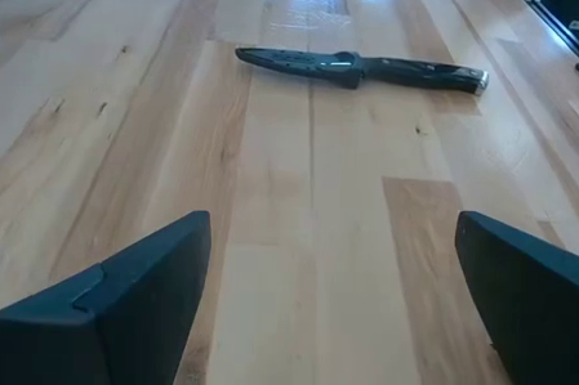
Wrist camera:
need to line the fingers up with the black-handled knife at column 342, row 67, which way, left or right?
right
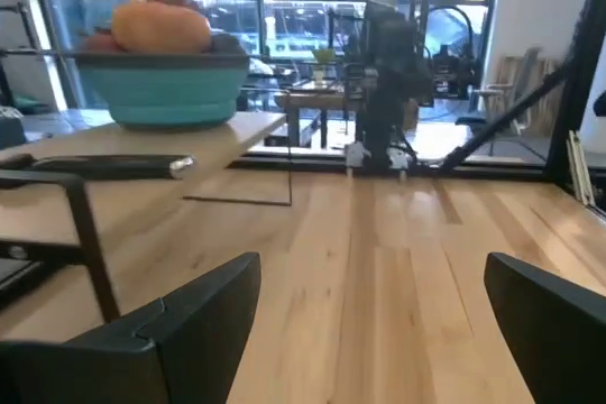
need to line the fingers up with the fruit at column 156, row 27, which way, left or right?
left
